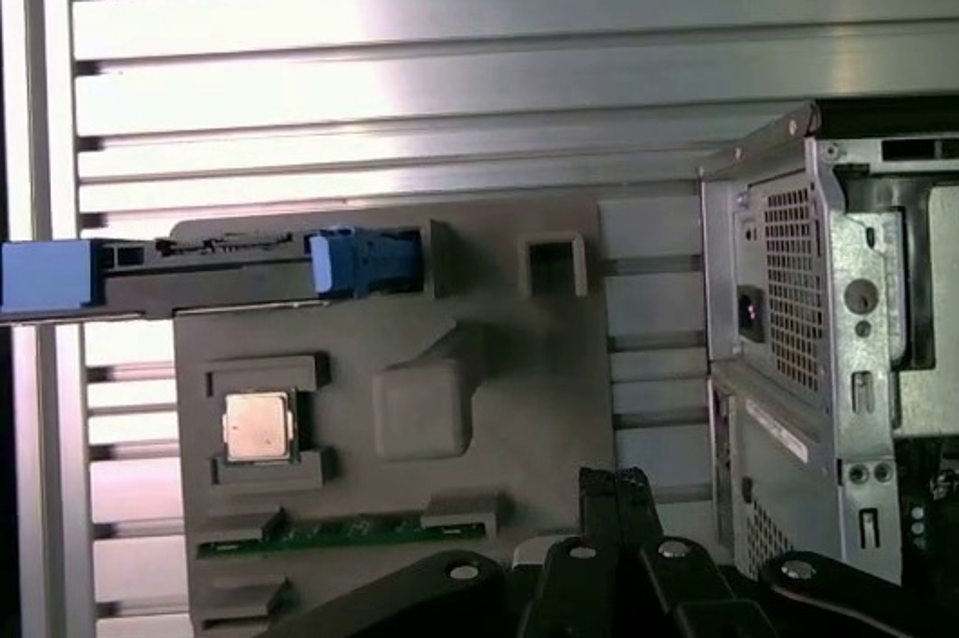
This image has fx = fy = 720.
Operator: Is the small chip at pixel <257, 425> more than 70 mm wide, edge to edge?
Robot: no
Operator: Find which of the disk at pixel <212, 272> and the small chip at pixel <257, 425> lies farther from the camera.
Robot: the small chip
